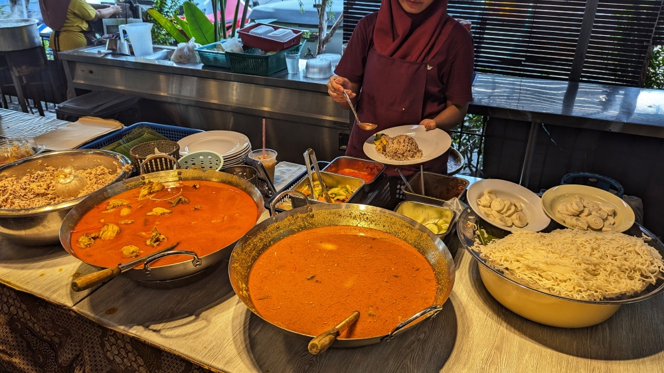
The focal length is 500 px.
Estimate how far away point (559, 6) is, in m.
2.636
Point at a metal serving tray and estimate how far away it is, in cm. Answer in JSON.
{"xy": [330, 184], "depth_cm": 157.2}
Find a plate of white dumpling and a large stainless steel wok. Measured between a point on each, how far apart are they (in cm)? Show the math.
Plate of white dumpling: at (587, 208), depth ≈ 126.5 cm
Large stainless steel wok: at (342, 218), depth ≈ 128.4 cm
Offset in the image plane ≈ 61.7 cm
Depth offset = 128.4 - 126.5 = 1.9 cm
Straight-line distance = √(offset in the image plane² + depth offset²) = √(61.7² + 1.9²) = 61.7 cm
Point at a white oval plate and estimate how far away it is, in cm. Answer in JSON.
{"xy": [589, 195], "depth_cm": 133.9}
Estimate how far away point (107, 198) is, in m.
1.396
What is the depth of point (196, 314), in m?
1.170
